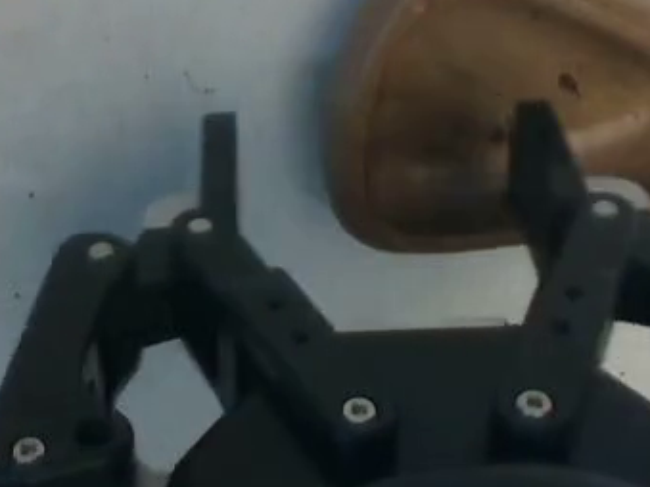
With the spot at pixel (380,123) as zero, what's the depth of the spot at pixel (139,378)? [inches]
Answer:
~2.8 in
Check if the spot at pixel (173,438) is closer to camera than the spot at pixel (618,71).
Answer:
No
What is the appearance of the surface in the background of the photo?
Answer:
It is a plain, pale surface with a few small dark specks.
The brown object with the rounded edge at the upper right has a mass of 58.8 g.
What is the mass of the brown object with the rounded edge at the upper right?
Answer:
58.8 g
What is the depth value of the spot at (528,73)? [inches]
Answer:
~10.1 in
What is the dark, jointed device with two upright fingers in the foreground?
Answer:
A robotic gripper
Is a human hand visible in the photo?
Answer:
No, none is visible.
